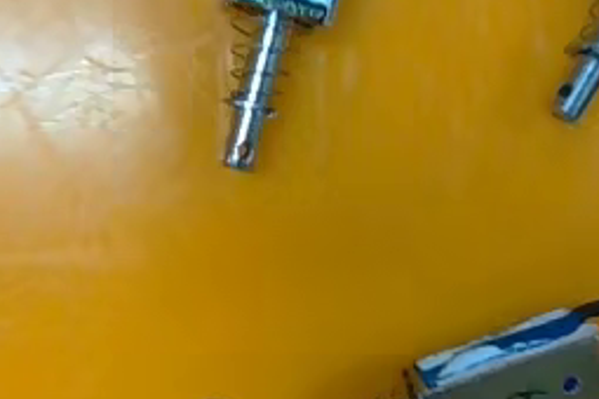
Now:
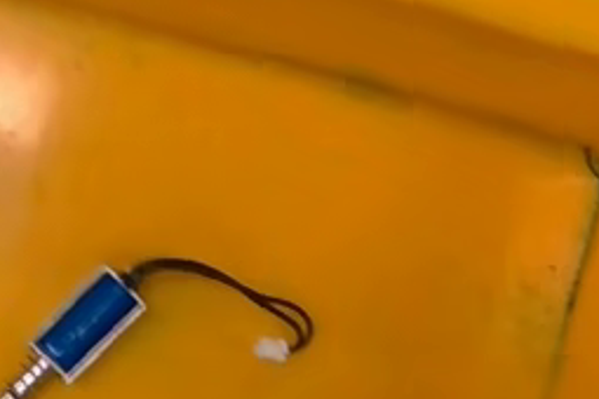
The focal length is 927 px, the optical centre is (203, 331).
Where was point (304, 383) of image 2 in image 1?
out of view
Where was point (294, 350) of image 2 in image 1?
out of view
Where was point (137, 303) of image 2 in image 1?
out of view
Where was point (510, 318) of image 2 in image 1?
out of view
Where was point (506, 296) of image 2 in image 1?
out of view
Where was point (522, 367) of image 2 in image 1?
out of view
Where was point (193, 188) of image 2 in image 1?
out of view
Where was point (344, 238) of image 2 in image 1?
out of view
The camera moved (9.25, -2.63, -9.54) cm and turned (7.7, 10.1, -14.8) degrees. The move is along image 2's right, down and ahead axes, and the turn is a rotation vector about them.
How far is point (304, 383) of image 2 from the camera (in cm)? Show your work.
In image 1: out of view, so can't triangulate
Depth ~ 26.8 cm
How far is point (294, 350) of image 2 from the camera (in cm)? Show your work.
In image 1: out of view, so can't triangulate
Depth ~ 26.6 cm
